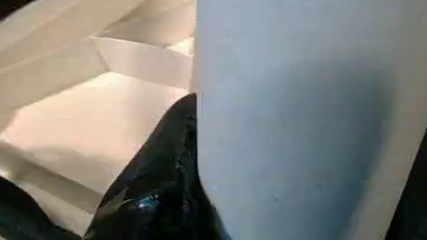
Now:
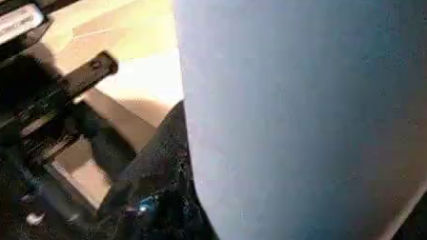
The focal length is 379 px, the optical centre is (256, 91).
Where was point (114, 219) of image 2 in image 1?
on the gripper
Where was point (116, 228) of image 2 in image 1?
on the gripper
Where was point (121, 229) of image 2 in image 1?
on the gripper
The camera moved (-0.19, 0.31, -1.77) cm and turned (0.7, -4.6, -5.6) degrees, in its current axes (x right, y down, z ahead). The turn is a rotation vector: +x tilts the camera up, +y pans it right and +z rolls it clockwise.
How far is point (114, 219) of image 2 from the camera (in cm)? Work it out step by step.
Match in image 1: it moves with the camera, so can't triangulate
Depth ≈ 6.5 cm
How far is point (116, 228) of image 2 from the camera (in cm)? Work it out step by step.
Match in image 1: it moves with the camera, so can't triangulate
Depth ≈ 6.4 cm
